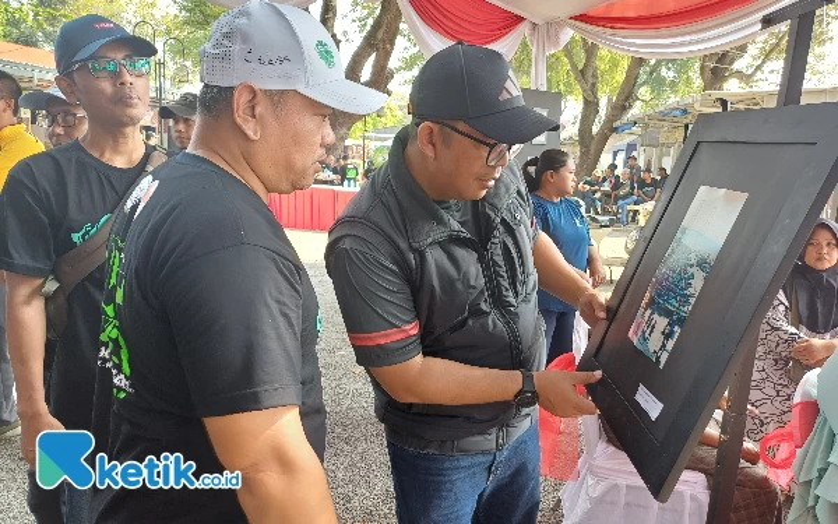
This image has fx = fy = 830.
Query: how about the eyeglasses at (492, 147), is it farther than 0.6 m from the camera
(yes/no)
Result: Yes
Query: Is the camera more than 6 m away from the woman in blue shirt? (yes/no)
Result: No
Query: how far apart the woman in blue shirt at (563, 234) and the eyeglasses at (492, 147)
In meters, please. Just the number.
Result: 1.80
Query: Estimate the distance that separates the surface at (469, 16) and the black baseball cap at (476, 95). In meters, please. Just the number.
Result: 2.60
Query: I want to know how far the black baseball cap at (476, 95) is from the camera. In meters, please. Just the number.
Result: 1.37
Query: Compute the depth of the surface at (462, 92) in camera coordinates. In meters, please. Just the number.
Result: 1.37
